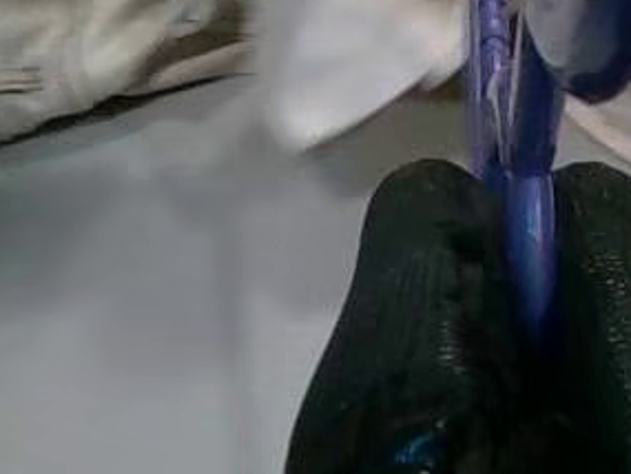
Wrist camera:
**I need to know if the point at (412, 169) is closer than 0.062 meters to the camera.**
no

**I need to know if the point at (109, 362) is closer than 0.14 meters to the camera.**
no

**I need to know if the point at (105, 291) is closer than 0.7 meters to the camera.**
yes

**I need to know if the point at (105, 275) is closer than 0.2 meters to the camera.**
no

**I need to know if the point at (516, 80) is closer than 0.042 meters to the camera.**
no

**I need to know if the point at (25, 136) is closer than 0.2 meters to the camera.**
no

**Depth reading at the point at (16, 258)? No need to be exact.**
About 0.32 meters.

